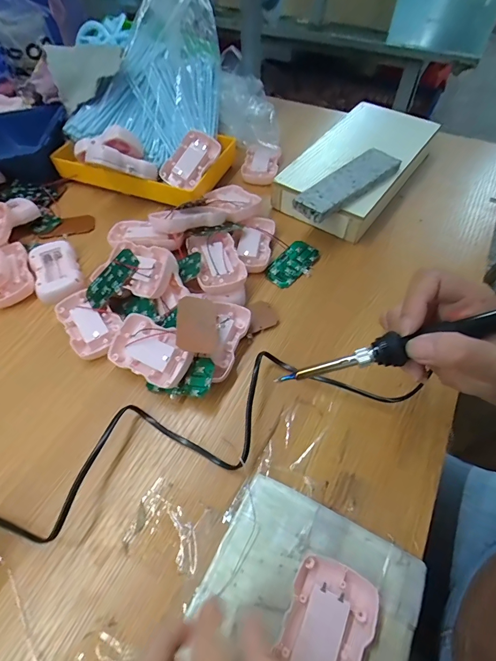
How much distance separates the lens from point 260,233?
45.1 centimetres

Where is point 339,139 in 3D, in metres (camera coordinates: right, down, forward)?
(0.131, -0.275, 0.499)

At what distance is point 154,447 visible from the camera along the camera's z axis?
31.4 centimetres

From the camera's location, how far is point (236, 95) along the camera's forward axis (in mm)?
555

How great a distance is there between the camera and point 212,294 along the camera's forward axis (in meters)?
0.393

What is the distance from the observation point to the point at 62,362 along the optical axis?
365 mm

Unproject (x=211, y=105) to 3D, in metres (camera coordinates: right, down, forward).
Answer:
(-0.055, -0.345, 0.533)

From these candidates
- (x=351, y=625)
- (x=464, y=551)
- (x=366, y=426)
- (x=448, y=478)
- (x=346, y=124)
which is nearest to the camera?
(x=351, y=625)

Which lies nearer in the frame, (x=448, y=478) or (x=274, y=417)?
(x=274, y=417)

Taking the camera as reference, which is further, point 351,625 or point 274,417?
point 274,417

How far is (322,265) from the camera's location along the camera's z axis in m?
0.442

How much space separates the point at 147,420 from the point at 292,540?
0.161 meters

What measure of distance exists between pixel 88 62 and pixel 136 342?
0.468m

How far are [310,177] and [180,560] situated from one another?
451mm

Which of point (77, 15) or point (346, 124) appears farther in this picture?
point (77, 15)

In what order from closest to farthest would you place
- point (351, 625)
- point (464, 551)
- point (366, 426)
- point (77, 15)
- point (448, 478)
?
1. point (351, 625)
2. point (366, 426)
3. point (464, 551)
4. point (448, 478)
5. point (77, 15)

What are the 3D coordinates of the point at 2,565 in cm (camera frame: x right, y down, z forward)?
(-18.6, 17.9, 26.4)

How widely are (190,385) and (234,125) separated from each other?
0.448 metres

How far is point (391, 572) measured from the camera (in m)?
0.253

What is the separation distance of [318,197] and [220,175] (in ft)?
0.718

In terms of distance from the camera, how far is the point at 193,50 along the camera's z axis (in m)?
0.531

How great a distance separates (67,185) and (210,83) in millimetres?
271

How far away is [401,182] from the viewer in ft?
1.914
